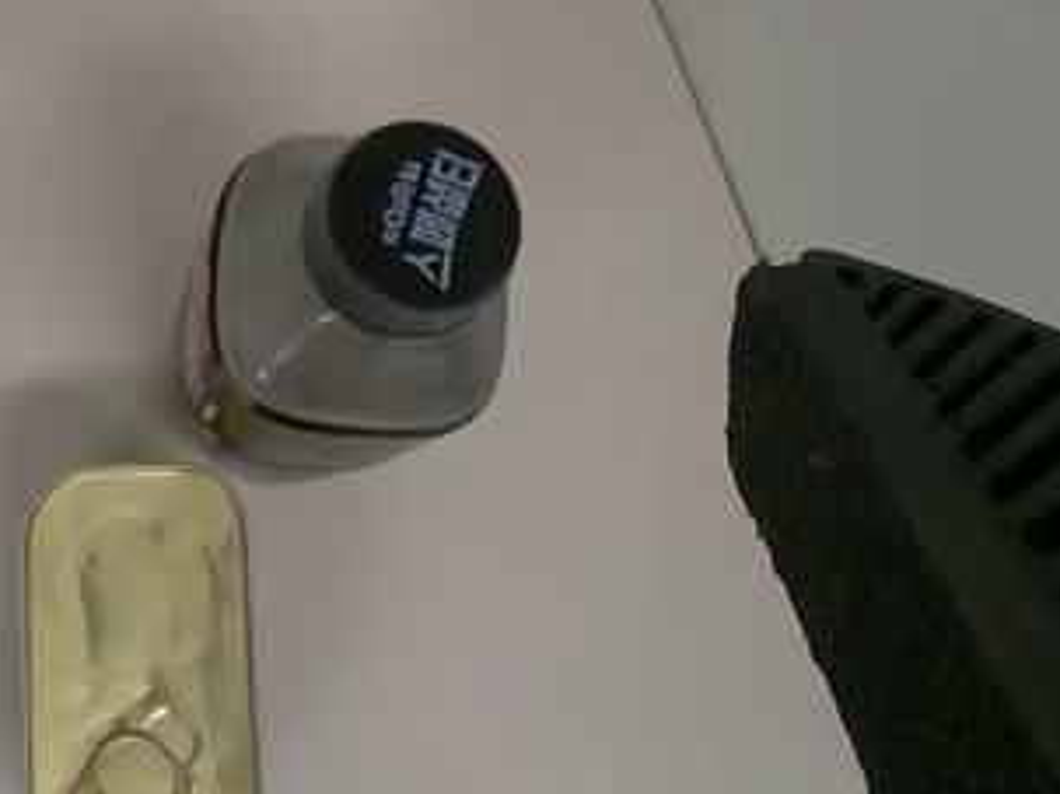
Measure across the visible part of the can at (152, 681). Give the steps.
Real size ≈ 5.4 cm
Edges: (27, 687), (251, 677)
Apparent size = √((251 − 27)² + (687 − 677)²) = 224 px
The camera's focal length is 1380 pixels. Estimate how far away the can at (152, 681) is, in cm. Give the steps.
Distance = focal length × real size ÷ apparent size = 1380 × 5.4 ÷ 224 = 33.3 cm
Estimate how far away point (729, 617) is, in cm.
42.3
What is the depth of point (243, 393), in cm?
28.9
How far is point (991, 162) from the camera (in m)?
0.36
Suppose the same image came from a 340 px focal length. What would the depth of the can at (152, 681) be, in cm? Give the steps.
Distance = focal length × real size ÷ apparent size = 340 × 5.4 ÷ 224 = 8.2 cm
